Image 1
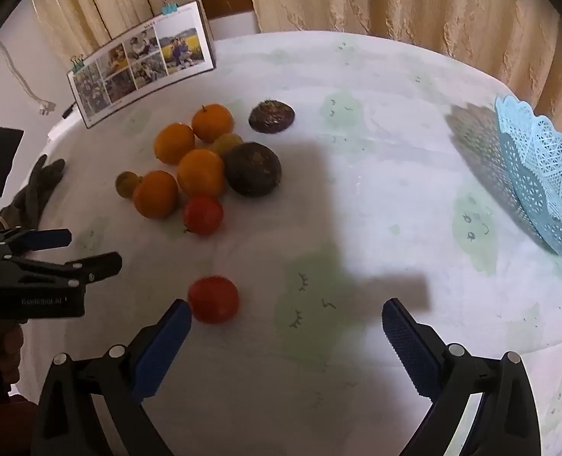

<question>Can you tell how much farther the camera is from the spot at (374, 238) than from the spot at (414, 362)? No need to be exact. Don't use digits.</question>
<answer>seventy-four millimetres</answer>
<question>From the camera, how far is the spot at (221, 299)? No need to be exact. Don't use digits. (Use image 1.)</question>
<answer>one hundred eighteen millimetres</answer>
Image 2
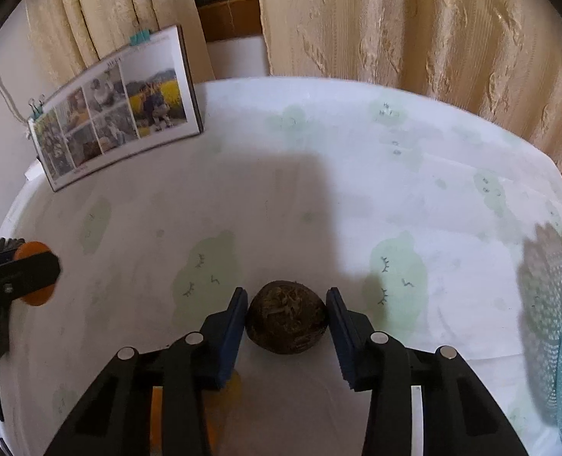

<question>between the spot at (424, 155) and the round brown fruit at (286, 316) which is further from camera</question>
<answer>the spot at (424, 155)</answer>
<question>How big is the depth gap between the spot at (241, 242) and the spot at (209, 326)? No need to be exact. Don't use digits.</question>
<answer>seventy-four millimetres</answer>
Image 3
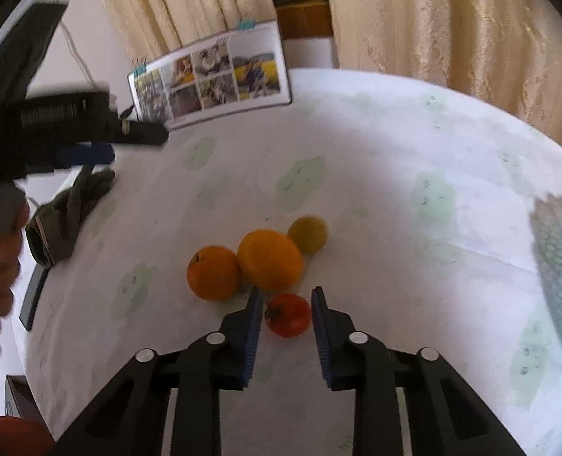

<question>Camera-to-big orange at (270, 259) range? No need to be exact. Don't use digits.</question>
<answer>one hundred thirty-nine millimetres</answer>
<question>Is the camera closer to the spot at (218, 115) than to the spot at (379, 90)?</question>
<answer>no</answer>
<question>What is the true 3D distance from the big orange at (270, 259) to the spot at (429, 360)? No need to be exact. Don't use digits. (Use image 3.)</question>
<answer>one hundred one millimetres</answer>
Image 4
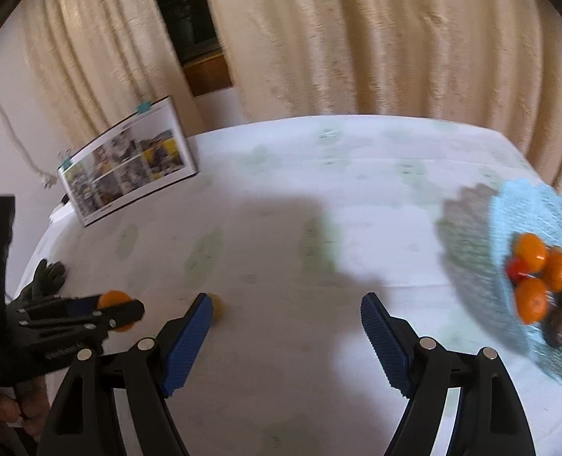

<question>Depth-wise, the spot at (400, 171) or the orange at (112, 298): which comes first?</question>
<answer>the orange at (112, 298)</answer>
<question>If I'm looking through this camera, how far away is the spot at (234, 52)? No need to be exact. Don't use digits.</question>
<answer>four hundred thirty-one millimetres</answer>
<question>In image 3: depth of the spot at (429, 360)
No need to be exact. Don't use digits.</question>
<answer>fifty-eight millimetres</answer>
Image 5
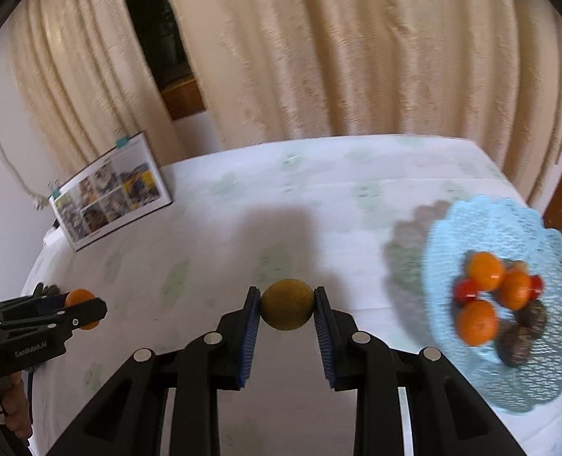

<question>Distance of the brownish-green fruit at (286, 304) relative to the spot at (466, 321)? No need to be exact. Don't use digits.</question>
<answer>one hundred fifty millimetres</answer>
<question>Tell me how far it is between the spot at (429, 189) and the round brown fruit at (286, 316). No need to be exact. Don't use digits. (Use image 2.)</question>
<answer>one hundred fifty-eight millimetres</answer>
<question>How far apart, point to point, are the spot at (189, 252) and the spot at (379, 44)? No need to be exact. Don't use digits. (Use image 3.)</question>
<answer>six hundred twenty-one millimetres</answer>
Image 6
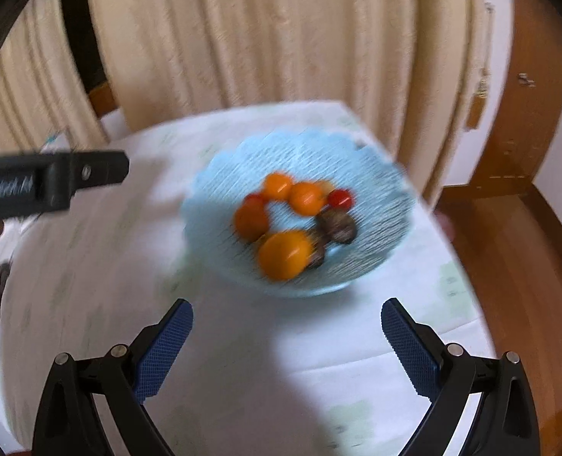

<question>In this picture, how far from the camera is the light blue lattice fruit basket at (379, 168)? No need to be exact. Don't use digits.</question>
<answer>two hundred thirty-three millimetres</answer>
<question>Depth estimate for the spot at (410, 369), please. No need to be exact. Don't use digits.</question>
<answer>sixty-nine millimetres</answer>
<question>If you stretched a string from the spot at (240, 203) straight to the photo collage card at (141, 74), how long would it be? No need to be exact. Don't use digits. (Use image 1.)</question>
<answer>three hundred fifty-six millimetres</answer>
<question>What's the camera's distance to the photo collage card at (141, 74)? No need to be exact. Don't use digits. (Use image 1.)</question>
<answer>two hundred ninety-five millimetres</answer>
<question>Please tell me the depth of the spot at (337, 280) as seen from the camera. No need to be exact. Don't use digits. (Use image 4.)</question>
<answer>one hundred ninety-two millimetres</answer>
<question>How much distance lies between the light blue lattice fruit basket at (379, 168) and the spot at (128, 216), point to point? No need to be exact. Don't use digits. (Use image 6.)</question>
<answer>three hundred forty millimetres</answer>
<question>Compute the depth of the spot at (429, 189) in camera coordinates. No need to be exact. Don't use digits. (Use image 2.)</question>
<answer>one hundred sixty-nine millimetres</answer>
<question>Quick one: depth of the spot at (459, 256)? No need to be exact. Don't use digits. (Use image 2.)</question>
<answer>one hundred thirty-three millimetres</answer>
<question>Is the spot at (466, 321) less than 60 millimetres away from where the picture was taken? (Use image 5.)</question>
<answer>no</answer>
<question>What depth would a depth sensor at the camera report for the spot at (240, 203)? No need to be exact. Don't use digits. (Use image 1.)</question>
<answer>one hundred sixty-nine millimetres</answer>
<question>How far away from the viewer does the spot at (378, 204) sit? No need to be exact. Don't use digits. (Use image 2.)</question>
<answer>one hundred sixty-four millimetres</answer>
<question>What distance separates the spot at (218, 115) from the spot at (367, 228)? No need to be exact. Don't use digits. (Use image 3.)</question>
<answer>three hundred nine millimetres</answer>
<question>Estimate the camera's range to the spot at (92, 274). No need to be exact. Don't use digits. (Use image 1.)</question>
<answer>one hundred fifteen millimetres</answer>
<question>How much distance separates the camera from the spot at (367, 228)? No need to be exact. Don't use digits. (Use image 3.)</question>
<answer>one hundred seventy-one millimetres</answer>
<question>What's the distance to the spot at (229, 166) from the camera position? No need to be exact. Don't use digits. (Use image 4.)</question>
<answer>three hundred fifty-four millimetres</answer>
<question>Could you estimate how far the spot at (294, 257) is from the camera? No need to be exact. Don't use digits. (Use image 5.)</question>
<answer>two hundred fifty-three millimetres</answer>
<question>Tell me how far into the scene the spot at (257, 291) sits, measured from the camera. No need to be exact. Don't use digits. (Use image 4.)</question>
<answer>two hundred two millimetres</answer>
